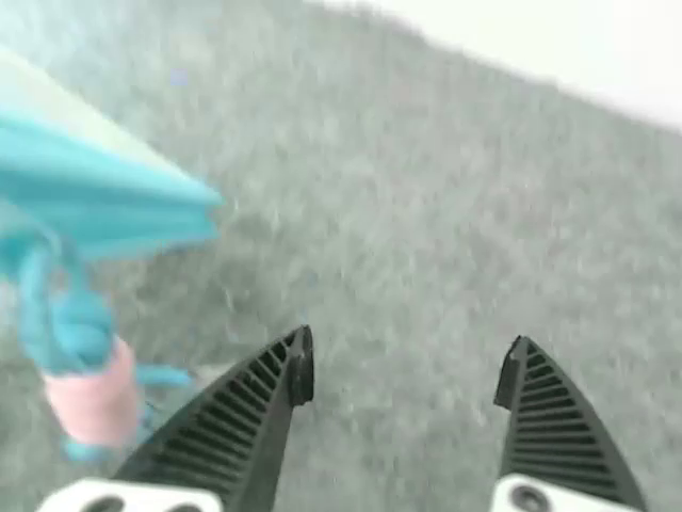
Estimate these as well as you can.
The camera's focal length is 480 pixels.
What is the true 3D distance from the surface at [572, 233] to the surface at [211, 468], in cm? 26.1 centimetres
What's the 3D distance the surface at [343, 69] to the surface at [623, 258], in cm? 22.1 centimetres
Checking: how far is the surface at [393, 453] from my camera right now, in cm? 21.0 centimetres
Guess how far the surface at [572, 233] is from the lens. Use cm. 28.5 centimetres
